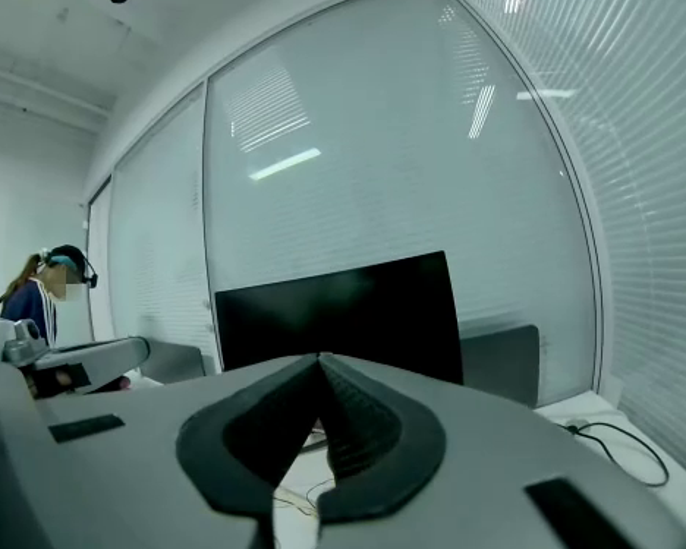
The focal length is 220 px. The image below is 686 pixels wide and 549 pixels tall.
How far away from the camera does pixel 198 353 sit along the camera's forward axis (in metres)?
0.80

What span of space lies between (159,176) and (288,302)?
1.19 m

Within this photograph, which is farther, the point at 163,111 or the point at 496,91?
the point at 163,111

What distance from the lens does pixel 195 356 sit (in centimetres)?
80.4

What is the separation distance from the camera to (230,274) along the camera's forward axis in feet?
2.51

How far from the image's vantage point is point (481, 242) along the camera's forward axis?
523 millimetres

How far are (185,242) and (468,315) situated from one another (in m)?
1.11

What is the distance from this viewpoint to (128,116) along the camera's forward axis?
106.6 cm

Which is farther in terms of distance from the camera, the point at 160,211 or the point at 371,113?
the point at 160,211

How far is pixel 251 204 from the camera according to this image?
0.72 meters

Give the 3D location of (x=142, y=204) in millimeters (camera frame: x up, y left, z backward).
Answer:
(404, 1225, -998)

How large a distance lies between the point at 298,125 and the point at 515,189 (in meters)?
0.70

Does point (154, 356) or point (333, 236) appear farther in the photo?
point (154, 356)

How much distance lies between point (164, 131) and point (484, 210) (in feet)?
5.50

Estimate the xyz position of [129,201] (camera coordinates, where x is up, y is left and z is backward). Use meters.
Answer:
(0.468, 1.463, -1.067)

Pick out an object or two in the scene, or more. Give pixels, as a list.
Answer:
- person [50,289]

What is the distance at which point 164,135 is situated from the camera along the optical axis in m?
0.93

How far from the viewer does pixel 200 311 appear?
821 mm
